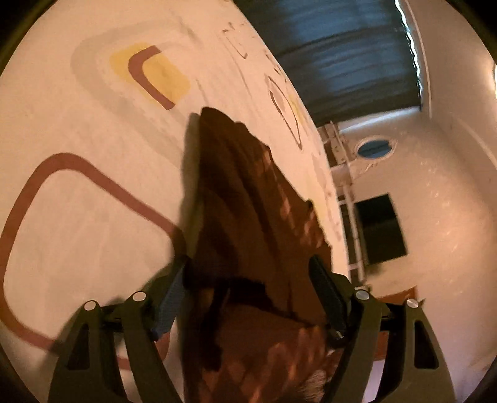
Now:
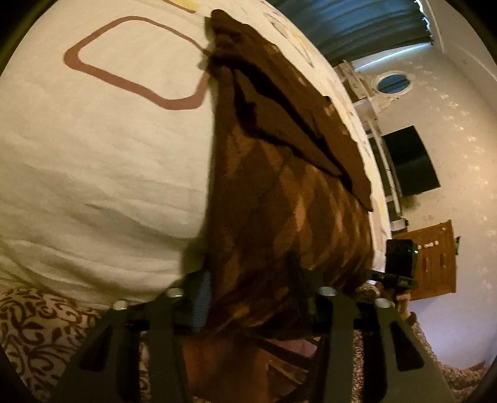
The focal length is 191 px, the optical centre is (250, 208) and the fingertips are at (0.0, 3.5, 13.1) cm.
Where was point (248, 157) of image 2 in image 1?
[215, 389]
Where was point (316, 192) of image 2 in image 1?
[273, 369]
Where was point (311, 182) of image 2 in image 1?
[270, 365]
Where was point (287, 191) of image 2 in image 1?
[246, 392]
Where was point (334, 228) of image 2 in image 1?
[285, 381]
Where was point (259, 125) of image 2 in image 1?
[227, 355]
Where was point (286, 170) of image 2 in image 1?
[247, 379]
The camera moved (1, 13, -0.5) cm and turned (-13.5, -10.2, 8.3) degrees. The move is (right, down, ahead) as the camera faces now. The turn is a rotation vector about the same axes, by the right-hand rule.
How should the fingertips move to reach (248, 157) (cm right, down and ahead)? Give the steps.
Match in image 1: (215, 389)
Lens distortion: too large to triangulate
Depth ≈ 11.4 cm
Right of the camera = (x - centre x) × depth / focal length = (248 - 250) × 11.4 / 191 = -0.1 cm
Down from the camera = (y - centre y) × depth / focal length = (157 - 208) × 11.4 / 191 = -3.0 cm
From the fingertips = (right, down, depth) - fingertips = (-0.1, -3.0, 11.4) - (0.0, 3.5, 13.1) = (-0.1, -6.5, -1.7) cm
Between the fingers? no
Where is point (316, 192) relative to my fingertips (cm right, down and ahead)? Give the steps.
Match in image 1: (273, 369)
Lens distortion: too large to triangulate
Depth ≈ 16.6 cm
Right of the camera ≈ 6.0 cm
Down from the camera ≈ -1.5 cm
From the fingertips = (right, down, depth) - fingertips = (6.0, -1.5, 16.6) - (0.0, 3.5, 13.1) = (6.0, -5.0, 3.5) cm
Between the fingers? no
